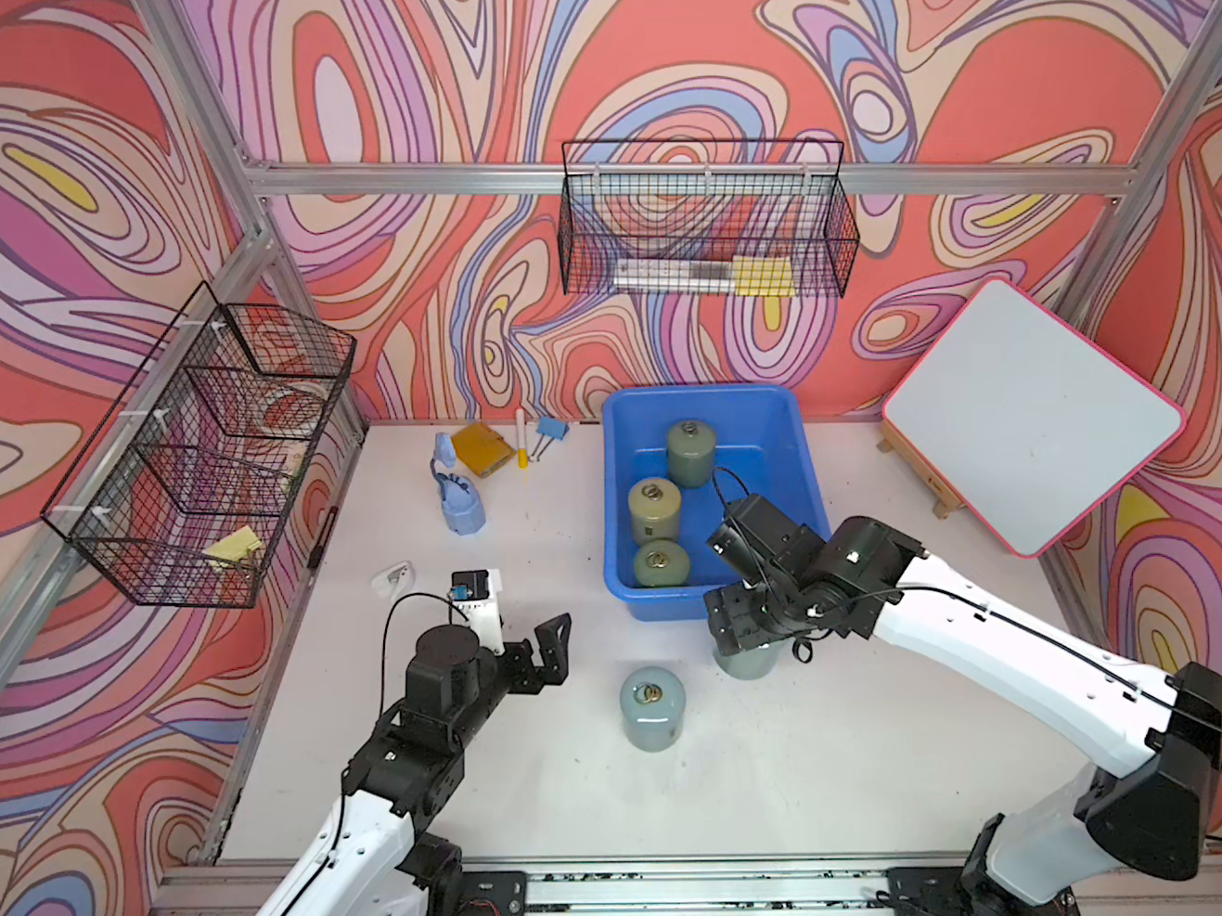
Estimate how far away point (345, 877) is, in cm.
50.3
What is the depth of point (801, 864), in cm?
78.1
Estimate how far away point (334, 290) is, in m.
1.056
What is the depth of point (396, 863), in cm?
55.6
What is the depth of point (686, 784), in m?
0.838
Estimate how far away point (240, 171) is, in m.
0.878
